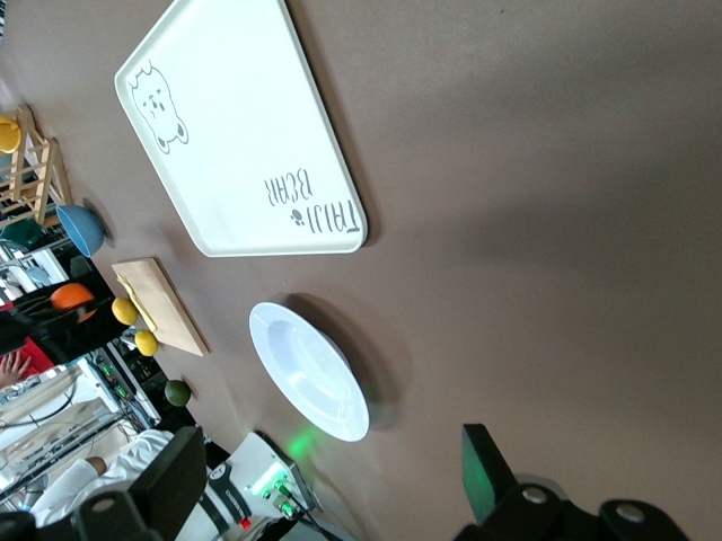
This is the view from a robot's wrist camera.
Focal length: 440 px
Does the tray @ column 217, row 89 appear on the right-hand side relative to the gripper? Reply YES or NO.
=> NO
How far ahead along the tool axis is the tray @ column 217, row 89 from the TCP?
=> 304 millimeters
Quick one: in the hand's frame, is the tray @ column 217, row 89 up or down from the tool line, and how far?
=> up 212 millimeters
